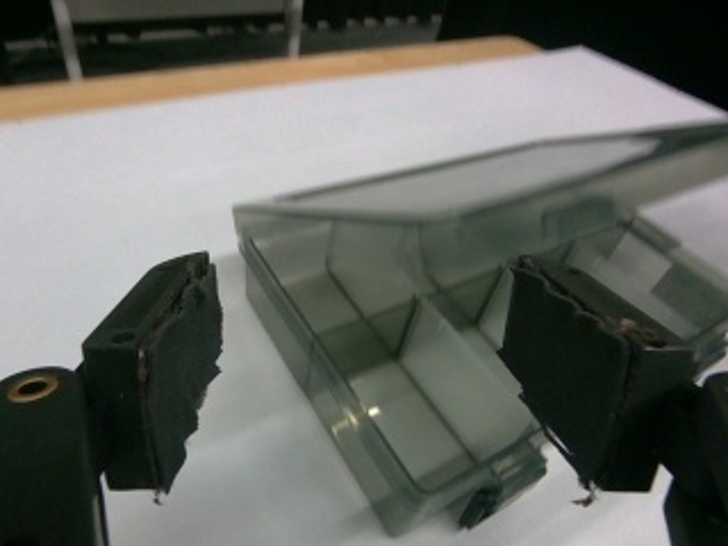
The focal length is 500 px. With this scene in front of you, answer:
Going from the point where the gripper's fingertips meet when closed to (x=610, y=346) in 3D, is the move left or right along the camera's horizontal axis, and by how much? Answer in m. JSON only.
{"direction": "right", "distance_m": 0.038}

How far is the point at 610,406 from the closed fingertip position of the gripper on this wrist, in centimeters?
5.5

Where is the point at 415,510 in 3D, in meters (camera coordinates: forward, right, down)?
(0.146, 0.015, 0.069)

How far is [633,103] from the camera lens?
0.510 metres

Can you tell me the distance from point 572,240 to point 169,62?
1.979 metres

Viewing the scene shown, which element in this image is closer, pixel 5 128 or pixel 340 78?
pixel 5 128

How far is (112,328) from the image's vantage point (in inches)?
2.74

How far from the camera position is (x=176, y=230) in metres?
0.262

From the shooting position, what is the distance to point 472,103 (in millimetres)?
447

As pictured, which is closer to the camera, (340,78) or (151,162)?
(151,162)

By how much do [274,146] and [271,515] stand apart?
0.245 meters

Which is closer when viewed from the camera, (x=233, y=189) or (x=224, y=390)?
(x=224, y=390)

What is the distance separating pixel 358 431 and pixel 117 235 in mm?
174

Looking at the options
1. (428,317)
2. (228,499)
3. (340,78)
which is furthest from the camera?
(340,78)

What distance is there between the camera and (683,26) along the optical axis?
2.905 ft

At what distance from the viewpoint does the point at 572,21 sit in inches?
42.87

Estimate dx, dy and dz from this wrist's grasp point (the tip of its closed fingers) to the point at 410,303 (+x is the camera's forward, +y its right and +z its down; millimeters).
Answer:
(85, 19, 5)

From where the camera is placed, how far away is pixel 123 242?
249 millimetres

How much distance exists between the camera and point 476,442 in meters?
0.195

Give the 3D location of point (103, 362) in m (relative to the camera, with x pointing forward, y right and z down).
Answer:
(0.065, -0.036, 0.012)

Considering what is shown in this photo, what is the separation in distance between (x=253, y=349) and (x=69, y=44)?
5.428 feet

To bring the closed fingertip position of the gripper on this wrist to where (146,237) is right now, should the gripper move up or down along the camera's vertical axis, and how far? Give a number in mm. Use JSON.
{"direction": "up", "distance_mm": 26}

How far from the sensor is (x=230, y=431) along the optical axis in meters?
0.187

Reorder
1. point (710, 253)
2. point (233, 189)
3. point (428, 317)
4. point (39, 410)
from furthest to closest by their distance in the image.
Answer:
point (710, 253), point (233, 189), point (428, 317), point (39, 410)

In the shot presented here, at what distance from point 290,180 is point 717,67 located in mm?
858

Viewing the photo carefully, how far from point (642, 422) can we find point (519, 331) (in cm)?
2.9

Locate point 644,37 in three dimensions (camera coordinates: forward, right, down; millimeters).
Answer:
(948, 508, -429)
